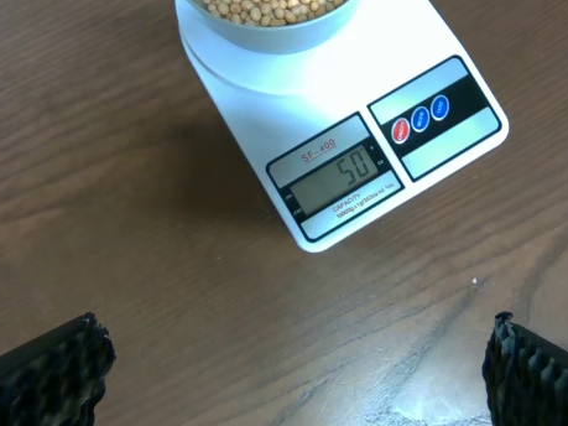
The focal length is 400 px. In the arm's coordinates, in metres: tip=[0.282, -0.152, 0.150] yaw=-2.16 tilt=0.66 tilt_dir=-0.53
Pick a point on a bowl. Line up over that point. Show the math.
Bowl: at (295, 37)
Going straight down, the gripper lands at: (308, 309)
Offset right in the image: about -0.007 m
Offset up in the image: about 0.138 m
Image right, in the arm's axes = (cos(yaw), sin(yaw)) = (cos(-2.16), sin(-2.16)) = (-0.556, -0.831)
Image up, in the arm's axes = (-sin(yaw), cos(yaw)) = (0.831, -0.556)
Move = offset right * image right + offset up * image up = -0.007 * (-0.556, -0.831) + 0.138 * (0.831, -0.556) = (0.119, -0.071) m
Target = tip + move = (0.282, -0.152) + (0.119, -0.071) = (0.401, -0.223) m
Distance to move = sqrt(0.119^2 + (-0.071)^2) = 0.139 m
Lined up already (within 0.02 m)? 0.139 >= 0.02, so no
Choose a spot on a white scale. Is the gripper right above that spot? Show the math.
White scale: at (361, 115)
Going straight down, the gripper lands at: (308, 309)
Offset right in the image: about 0.032 m
Offset up in the image: about 0.116 m
Image right, in the arm's axes = (cos(yaw), sin(yaw)) = (cos(-2.16), sin(-2.16)) = (-0.556, -0.831)
Image up, in the arm's axes = (-sin(yaw), cos(yaw)) = (0.831, -0.556)
Move = offset right * image right + offset up * image up = 0.032 * (-0.556, -0.831) + 0.116 * (0.831, -0.556) = (0.079, -0.091) m
Target = tip + move = (0.282, -0.152) + (0.079, -0.091) = (0.361, -0.243) m
Distance to move = sqrt(0.079^2 + (-0.091)^2) = 0.121 m
Lined up (within 0.02 m)? 0.121 >= 0.02, so no
